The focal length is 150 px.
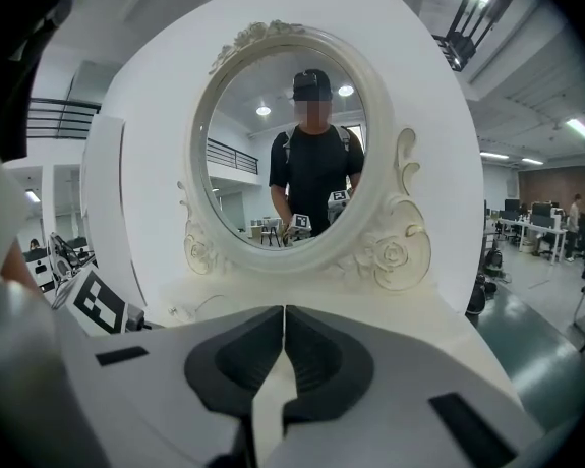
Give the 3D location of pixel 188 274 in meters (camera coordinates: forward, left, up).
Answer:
(0.466, 0.362, -0.142)

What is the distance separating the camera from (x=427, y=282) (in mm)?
241

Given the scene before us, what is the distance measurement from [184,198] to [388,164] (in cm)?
52.3

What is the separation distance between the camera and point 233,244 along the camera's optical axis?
381 millimetres

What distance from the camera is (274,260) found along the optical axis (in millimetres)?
344

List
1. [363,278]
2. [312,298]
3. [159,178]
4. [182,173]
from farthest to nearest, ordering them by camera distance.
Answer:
[159,178], [182,173], [312,298], [363,278]

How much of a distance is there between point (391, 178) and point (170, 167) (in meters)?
0.623

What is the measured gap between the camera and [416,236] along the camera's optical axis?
237 millimetres

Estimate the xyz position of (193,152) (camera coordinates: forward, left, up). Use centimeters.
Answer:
(37.0, 28.9, 24.1)

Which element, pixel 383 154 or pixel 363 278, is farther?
pixel 363 278

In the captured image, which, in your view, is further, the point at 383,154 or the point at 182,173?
the point at 182,173

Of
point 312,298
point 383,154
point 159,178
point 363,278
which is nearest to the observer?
point 383,154

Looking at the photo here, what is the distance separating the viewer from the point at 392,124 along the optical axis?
0.681 ft

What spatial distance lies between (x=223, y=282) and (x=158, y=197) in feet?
1.392

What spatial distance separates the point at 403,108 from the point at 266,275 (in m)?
0.458

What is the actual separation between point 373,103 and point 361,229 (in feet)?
0.774

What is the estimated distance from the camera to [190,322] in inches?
13.26

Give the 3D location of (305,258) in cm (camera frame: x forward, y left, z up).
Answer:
(31.7, -2.8, -5.2)

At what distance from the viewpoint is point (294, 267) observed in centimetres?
32.6

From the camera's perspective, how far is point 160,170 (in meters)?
0.437

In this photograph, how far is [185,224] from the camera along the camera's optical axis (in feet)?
1.384

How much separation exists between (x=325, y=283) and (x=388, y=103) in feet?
1.240

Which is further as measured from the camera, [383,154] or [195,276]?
[195,276]
